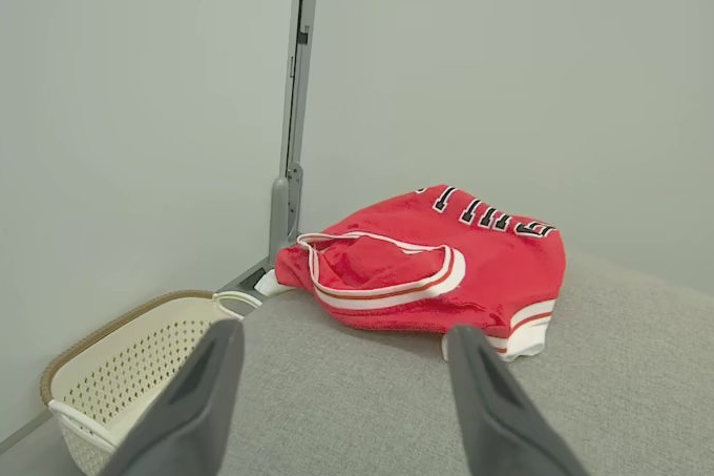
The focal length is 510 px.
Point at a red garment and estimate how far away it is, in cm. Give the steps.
Pixel: (429, 264)
Edges: (302, 236), (559, 289)
Apparent size = √((559 − 302)² + (289 − 236)²) = 262 px
Actual size ≈ 22.5 cm
Distance = focal length × actual size ÷ apparent size = 510 × 22.5 ÷ 262 = 43.8 cm
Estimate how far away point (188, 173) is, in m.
0.760
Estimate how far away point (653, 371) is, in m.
0.395
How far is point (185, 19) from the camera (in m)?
0.657
